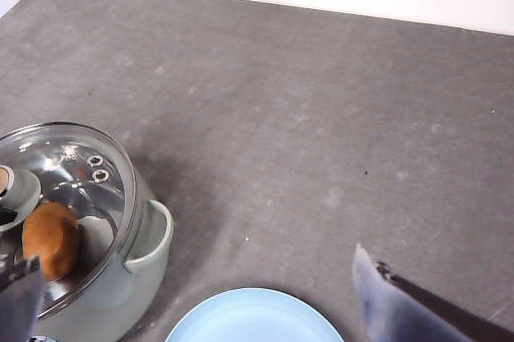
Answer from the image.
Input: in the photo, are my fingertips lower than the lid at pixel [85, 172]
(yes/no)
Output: Yes.
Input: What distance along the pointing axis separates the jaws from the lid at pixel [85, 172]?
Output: 0.383 meters ahead.
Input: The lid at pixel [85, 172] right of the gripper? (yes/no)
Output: no
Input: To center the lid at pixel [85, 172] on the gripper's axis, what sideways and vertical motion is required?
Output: Shift 0.137 meters to the left and 0.110 meters down.
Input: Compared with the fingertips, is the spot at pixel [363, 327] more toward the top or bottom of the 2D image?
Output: The spot at pixel [363, 327] is nearer the bottom of the 2D image than the fingertips.
